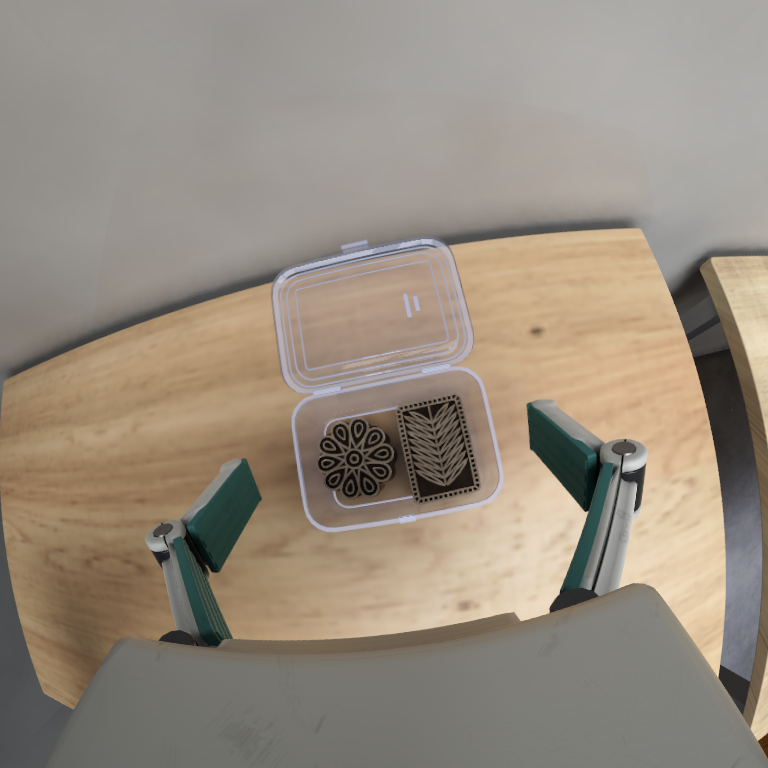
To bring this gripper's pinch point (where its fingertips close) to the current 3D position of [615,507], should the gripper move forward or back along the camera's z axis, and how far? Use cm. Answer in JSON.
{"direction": "back", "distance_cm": 8.2}

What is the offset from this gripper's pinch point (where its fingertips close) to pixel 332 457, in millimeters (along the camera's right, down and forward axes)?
(-34, 11, 57)

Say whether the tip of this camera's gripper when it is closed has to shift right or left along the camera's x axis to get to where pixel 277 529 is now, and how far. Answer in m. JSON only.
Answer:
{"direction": "left", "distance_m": 0.079}

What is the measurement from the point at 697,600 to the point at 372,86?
1.407 ft

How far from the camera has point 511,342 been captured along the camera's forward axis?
10.34 inches

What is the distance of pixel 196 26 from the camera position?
0.091 meters

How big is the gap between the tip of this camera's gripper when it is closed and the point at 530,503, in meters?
0.129

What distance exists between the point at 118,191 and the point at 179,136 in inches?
2.34

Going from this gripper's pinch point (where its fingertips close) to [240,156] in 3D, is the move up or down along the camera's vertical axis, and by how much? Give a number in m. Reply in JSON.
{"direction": "up", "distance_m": 0.166}

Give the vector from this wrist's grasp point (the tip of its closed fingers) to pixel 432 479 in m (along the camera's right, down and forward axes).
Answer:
(0.027, 0.023, 0.048)

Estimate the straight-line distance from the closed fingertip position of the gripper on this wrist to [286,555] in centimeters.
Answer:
13.8

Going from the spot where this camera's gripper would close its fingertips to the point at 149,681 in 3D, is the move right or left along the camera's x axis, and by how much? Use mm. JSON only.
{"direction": "left", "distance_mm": 39}

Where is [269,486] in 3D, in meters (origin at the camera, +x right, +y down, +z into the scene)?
(-0.084, 0.075, 0.258)

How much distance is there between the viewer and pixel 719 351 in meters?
1.119

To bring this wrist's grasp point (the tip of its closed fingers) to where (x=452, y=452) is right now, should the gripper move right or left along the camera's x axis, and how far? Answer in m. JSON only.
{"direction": "right", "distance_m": 0.039}

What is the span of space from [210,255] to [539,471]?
0.965 feet

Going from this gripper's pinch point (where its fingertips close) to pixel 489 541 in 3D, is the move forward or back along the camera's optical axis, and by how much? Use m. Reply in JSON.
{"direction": "forward", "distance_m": 0.063}

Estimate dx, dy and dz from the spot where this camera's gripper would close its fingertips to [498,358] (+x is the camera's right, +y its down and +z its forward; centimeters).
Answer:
(8.2, -5.3, 9.2)

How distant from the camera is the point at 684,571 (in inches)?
7.99

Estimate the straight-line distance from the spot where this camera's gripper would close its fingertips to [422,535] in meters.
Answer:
0.101
